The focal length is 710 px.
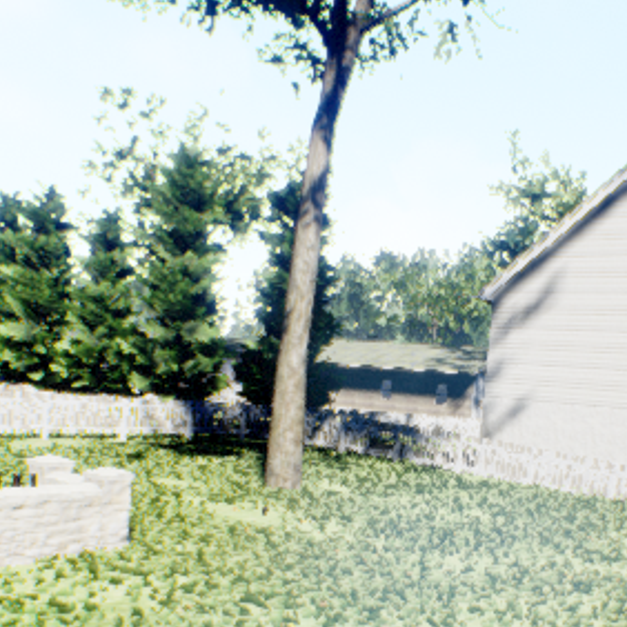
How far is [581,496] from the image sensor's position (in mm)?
18220

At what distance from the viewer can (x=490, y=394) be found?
23.5m

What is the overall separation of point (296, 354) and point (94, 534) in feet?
25.0

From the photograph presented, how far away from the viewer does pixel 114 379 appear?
4121 centimetres

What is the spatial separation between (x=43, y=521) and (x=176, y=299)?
2899cm

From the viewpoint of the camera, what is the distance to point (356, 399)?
56.4 meters

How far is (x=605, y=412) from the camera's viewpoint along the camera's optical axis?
20.7m

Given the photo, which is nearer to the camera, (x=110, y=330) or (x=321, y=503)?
(x=321, y=503)

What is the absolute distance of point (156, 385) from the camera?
3766 centimetres

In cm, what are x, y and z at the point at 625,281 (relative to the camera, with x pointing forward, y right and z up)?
(2104, 954, 103)

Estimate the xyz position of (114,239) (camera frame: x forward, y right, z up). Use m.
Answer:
(42.31, -10.24, 3.52)

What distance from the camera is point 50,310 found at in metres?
44.4

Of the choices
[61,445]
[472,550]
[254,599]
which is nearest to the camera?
[254,599]

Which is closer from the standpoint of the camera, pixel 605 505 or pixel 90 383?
pixel 605 505

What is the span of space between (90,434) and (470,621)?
20.6m

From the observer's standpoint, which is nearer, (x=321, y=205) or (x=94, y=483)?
(x=94, y=483)

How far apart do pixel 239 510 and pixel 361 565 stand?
14.4 ft

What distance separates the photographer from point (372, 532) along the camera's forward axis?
1164 centimetres

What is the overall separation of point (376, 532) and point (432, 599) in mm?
3539

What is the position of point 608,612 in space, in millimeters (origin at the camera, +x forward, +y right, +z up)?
(8085, 3714, -3777)

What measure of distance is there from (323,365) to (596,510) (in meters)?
19.1

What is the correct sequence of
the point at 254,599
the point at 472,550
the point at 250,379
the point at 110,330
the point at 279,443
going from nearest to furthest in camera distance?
the point at 254,599 < the point at 472,550 < the point at 279,443 < the point at 250,379 < the point at 110,330

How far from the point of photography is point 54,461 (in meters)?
10.5
